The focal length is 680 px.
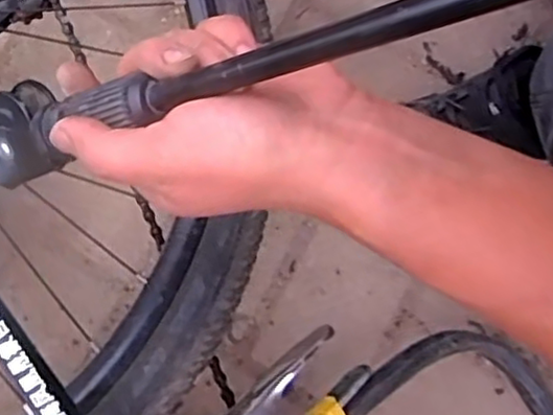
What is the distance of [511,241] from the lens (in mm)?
276

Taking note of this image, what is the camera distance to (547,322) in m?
0.286

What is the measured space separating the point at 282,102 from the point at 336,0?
37.8 cm

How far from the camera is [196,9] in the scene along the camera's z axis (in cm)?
47.1

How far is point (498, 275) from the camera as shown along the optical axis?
278 millimetres

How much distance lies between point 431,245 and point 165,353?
20.3 centimetres

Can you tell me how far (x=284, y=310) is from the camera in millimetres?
578

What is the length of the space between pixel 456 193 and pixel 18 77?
1.356 ft

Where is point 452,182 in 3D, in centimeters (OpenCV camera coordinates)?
(6.2, -1.1, 27.1)

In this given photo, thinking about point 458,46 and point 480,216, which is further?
point 458,46

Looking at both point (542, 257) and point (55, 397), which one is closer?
point (542, 257)

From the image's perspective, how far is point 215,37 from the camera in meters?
0.276

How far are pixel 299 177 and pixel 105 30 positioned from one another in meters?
0.365

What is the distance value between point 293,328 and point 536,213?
325 millimetres

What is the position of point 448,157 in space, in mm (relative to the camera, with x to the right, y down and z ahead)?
(62, -21, 276)

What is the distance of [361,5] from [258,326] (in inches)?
11.40

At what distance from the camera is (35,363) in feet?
1.140

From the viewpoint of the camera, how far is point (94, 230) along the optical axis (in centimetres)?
54.8

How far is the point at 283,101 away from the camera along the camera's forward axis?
0.849 ft

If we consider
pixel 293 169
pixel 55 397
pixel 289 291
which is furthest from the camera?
pixel 289 291

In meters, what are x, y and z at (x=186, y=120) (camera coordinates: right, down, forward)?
(-0.034, -0.033, 0.251)

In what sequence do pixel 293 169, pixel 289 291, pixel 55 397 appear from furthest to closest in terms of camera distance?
pixel 289 291, pixel 55 397, pixel 293 169
